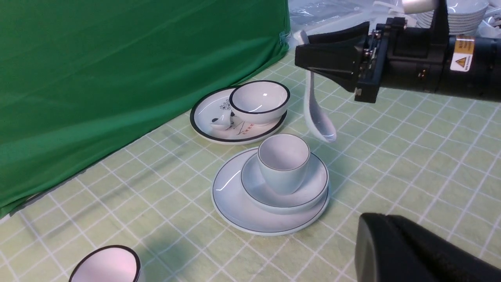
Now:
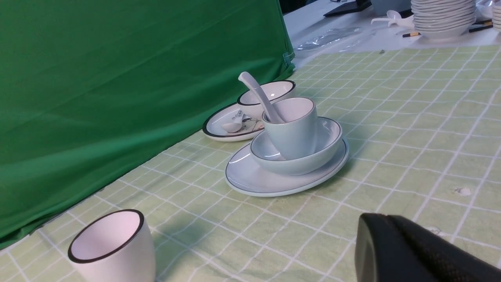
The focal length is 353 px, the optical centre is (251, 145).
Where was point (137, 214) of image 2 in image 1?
[132, 255]
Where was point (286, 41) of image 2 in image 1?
[285, 19]
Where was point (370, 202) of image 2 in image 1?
[340, 259]
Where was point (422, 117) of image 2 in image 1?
[400, 161]
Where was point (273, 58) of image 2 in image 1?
[269, 38]
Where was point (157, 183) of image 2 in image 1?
[141, 178]
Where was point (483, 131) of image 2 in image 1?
[449, 196]
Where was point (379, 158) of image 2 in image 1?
[354, 204]
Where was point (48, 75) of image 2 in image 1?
[33, 57]
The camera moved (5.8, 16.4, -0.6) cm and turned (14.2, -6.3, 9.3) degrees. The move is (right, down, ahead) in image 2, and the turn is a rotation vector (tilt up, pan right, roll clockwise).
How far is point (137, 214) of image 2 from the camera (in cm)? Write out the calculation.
Same point in image 1: (132, 255)
Lens distortion: small
Without the rotation = (132, 255) rotated by (-14.2, 6.3, -9.3) degrees = (190, 373)
Shift in y = 373 - 214 = 159 px
Pixels from centre = 373 - 145 = 228 px
Depth = (focal length * move down - pixels from centre * move ahead) / shift = (353 * 16.4 - 228 * (-0.6)) / 159 = (5789.2 - (-136.8)) / 159 = 5926 / 159 = 37.3 cm
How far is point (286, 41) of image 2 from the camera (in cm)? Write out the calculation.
Same point in image 1: (285, 19)
Lens distortion: small
Without the rotation = (285, 19) rotated by (-14.2, 6.3, -9.3) degrees = (309, 103)
Shift in y = 103 - 41 = 62 px
Pixels from centre = 103 - 145 = -42 px
Depth = (focal length * move down - pixels from centre * move ahead) / shift = (353 * 16.4 - (-42) * (-0.6)) / 62 = (5789.2 - 25.2) / 62 = 5764 / 62 = 93.0 cm
